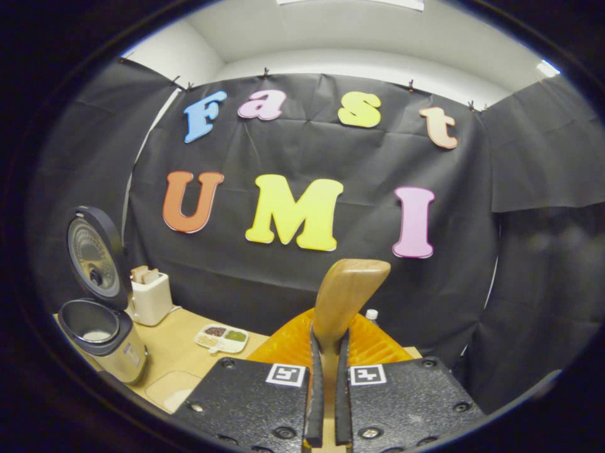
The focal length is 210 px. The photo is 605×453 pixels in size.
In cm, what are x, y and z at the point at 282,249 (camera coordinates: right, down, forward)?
(-7.7, 9.6, 74.6)

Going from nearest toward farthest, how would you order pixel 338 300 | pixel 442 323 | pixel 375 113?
1. pixel 338 300
2. pixel 442 323
3. pixel 375 113

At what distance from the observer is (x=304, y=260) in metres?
0.732

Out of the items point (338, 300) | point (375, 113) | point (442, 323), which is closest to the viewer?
point (338, 300)

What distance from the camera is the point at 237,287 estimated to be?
74.1 centimetres

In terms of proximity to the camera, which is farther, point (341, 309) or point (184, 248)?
point (184, 248)

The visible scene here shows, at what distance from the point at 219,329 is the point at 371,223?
68.8 cm

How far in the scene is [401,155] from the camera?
71.2cm

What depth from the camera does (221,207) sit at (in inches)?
30.49

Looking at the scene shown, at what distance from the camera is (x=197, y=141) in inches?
32.02

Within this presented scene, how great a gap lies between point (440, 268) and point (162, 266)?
1.192 metres

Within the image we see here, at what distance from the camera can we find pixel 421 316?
64.5cm

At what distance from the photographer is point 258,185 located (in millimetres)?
774

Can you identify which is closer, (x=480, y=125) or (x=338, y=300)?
(x=338, y=300)

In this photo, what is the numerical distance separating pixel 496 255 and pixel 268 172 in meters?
1.066

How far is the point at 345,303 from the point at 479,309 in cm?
96.6

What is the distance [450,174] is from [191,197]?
43.41 inches

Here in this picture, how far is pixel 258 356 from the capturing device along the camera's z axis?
78mm

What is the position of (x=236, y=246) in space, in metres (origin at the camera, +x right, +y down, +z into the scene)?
(-0.259, 0.085, 0.758)

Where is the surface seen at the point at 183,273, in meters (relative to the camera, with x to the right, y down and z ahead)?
(-0.527, 0.224, 0.756)

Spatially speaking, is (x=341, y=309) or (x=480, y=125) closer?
(x=341, y=309)

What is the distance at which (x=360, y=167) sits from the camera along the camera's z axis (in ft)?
2.440

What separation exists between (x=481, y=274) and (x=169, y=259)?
1.363m
